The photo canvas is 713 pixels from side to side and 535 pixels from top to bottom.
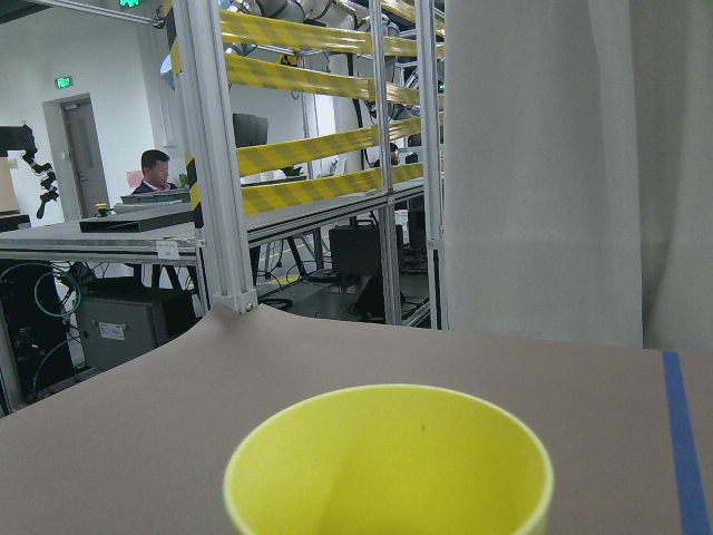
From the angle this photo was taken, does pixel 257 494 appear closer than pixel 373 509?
Yes

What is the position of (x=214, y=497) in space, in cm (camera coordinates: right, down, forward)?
(-7.6, 12.1, 27.5)

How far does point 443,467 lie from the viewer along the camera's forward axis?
5.89 inches

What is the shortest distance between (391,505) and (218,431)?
21.7cm

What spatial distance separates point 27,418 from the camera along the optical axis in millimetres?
388

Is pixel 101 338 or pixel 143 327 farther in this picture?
pixel 101 338

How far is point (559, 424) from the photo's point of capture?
1.025 feet

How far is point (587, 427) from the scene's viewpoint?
12.08 inches

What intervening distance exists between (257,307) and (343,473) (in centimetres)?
43.4

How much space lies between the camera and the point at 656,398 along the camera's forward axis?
1.083 feet

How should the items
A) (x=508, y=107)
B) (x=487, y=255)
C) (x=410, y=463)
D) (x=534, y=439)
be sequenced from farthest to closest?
(x=487, y=255) > (x=508, y=107) > (x=410, y=463) > (x=534, y=439)

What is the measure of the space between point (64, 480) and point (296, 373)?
17.4cm

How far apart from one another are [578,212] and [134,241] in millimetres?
1158

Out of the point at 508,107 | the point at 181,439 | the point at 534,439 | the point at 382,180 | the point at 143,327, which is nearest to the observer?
the point at 534,439

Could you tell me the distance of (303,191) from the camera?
1.807m

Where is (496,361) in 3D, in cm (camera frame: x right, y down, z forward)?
(11.1, 7.3, 41.0)

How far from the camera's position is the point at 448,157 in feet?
3.180

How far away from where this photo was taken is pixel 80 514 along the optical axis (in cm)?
27.2

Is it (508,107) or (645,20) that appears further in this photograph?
(508,107)

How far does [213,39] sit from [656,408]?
480 millimetres

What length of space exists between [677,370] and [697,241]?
55.7 cm

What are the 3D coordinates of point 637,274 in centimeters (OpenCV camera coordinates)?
(45.8, 0.8, 84.2)

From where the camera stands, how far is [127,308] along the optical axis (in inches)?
72.59
